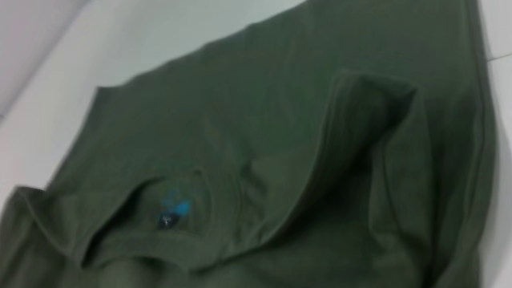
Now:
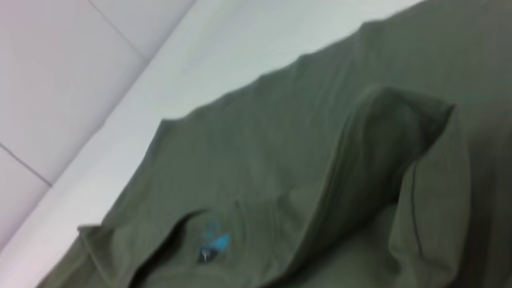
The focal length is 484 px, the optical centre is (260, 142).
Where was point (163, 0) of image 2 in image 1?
[15, 31]
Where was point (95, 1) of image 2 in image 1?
out of view
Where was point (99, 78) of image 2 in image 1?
out of view
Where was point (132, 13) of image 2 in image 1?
out of view
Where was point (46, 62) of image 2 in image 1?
out of view
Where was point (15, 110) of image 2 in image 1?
out of view
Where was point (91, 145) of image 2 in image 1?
out of view
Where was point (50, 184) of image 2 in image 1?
out of view
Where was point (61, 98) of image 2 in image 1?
out of view
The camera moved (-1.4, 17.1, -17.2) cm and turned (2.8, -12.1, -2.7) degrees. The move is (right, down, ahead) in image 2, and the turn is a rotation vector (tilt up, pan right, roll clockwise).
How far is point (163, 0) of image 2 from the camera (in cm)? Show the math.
In image 1: (15, 31)
Lens distortion: small
Without the rotation = (15, 31) rotated by (-2.8, 12.1, 2.7) degrees = (139, 55)
Shift in y = 55 - 0 = 55 px
Pixels from centre = 55 - 142 = -87 px
Depth = (focal length * move down - pixels from centre * move ahead) / shift = (484 * 17.1 - (-87) * (-17.2)) / 55 = (8276.4 - 1496.4) / 55 = 6780 / 55 = 123.3 cm
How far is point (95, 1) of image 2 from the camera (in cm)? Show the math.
In image 1: out of view, so can't triangulate
Estimated depth ≈ 110.4 cm
